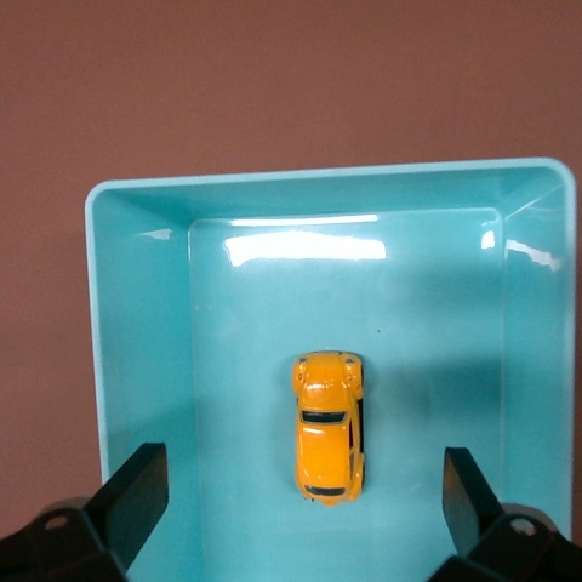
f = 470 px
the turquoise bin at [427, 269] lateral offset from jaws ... 72 mm to the right
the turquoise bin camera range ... 319 mm
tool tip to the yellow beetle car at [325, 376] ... 139 mm
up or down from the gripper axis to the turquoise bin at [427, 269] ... up
